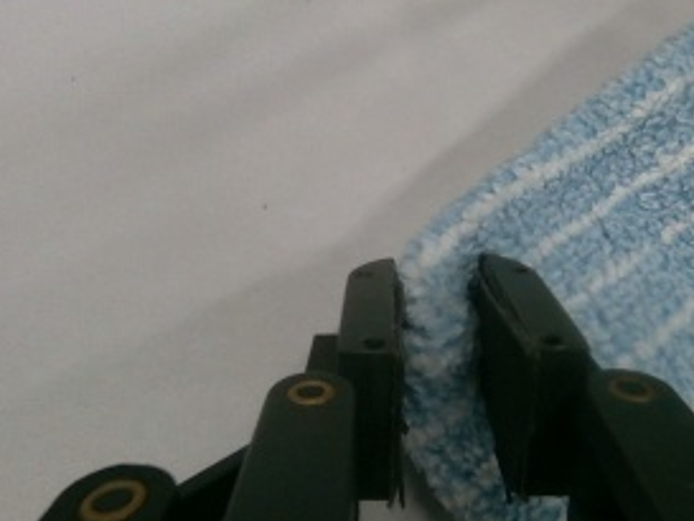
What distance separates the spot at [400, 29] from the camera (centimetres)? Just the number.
15.4
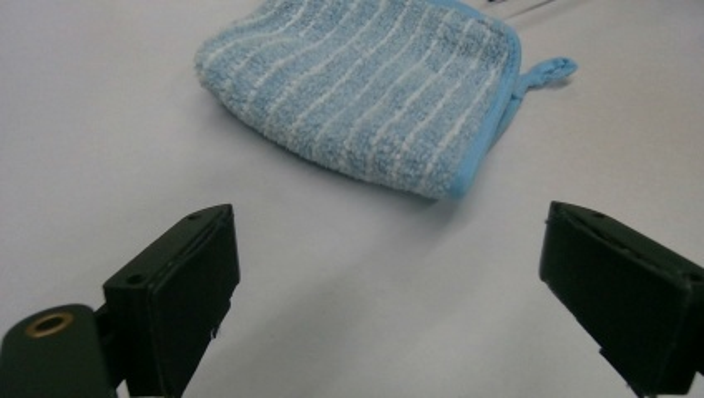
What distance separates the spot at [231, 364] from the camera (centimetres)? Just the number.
13.1
